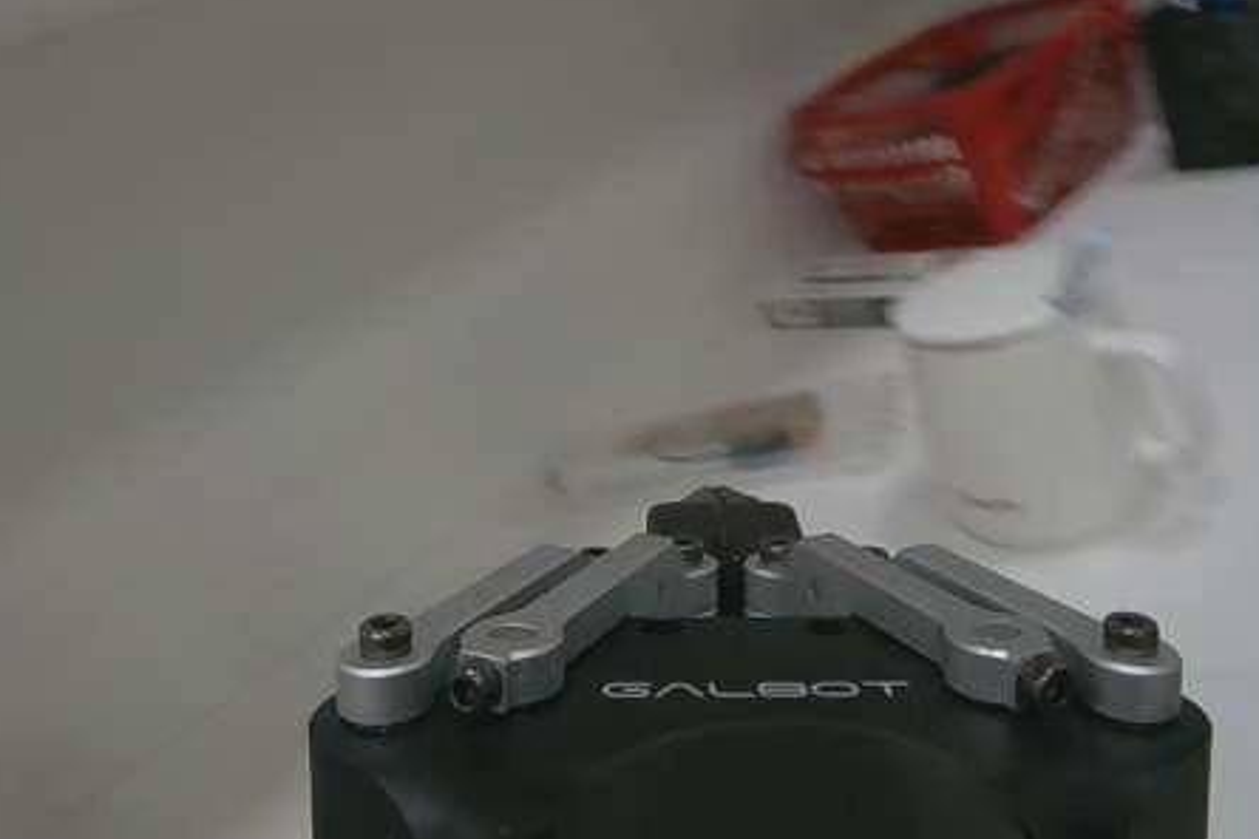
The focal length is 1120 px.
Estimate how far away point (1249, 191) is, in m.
0.671
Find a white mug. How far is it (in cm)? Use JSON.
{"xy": [1022, 406], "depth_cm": 40.9}
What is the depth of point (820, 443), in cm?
55.7
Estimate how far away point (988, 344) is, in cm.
40.7
